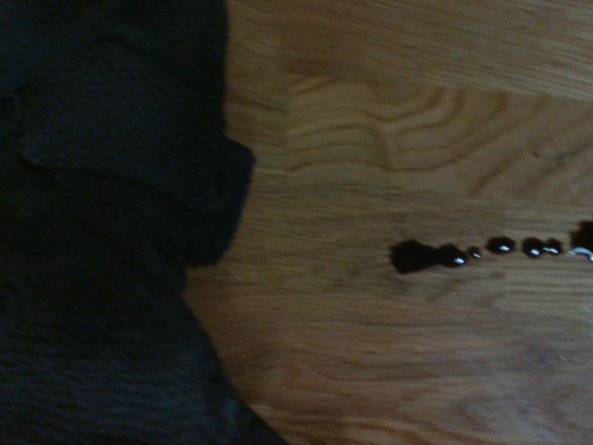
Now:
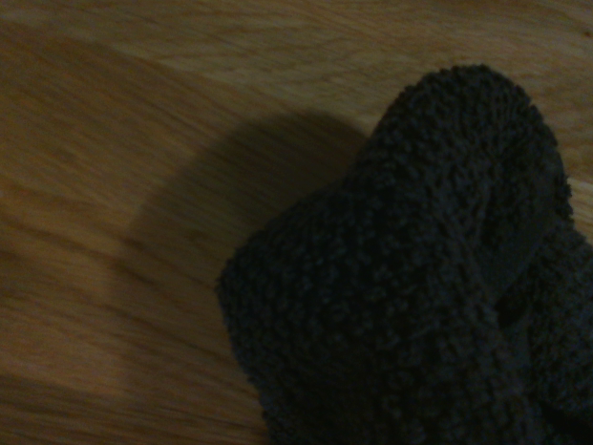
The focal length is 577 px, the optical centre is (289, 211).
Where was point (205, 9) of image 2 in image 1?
out of view
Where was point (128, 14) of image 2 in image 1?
out of view
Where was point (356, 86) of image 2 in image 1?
out of view
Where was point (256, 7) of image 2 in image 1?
out of view
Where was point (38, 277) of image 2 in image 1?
out of view
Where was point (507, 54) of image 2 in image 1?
out of view
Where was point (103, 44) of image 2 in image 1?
out of view
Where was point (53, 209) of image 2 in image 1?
out of view
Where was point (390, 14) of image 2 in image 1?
out of view
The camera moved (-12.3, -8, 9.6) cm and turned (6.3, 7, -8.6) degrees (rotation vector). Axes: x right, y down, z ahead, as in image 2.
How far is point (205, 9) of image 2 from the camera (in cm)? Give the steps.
Match in image 1: out of view, so can't triangulate
Estimated depth: about 19.9 cm
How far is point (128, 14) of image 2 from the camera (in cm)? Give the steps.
Match in image 1: out of view, so can't triangulate
Estimated depth: about 19.4 cm
